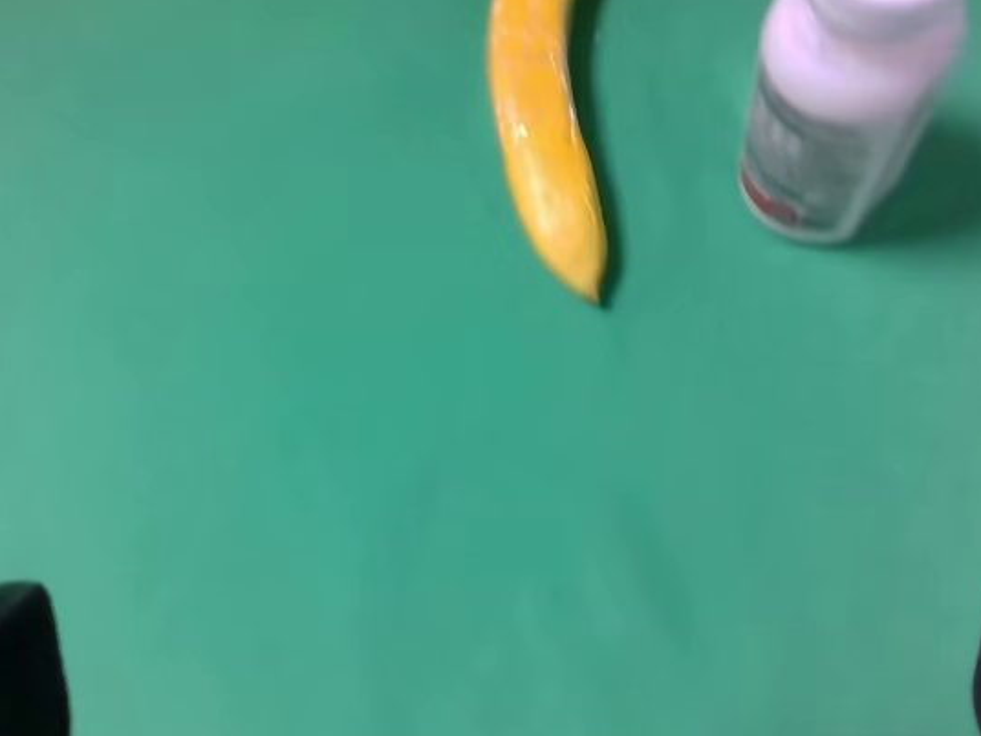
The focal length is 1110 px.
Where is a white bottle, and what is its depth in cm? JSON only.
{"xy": [864, 22], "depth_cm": 29.3}
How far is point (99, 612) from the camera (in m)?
0.428
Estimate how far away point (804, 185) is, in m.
0.367
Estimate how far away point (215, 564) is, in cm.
42.6
